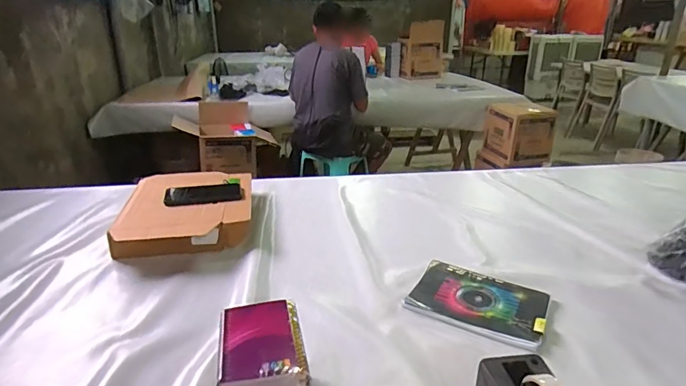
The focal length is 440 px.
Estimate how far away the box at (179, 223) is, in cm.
102.0
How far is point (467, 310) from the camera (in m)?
0.77
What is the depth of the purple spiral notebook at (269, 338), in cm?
52.7
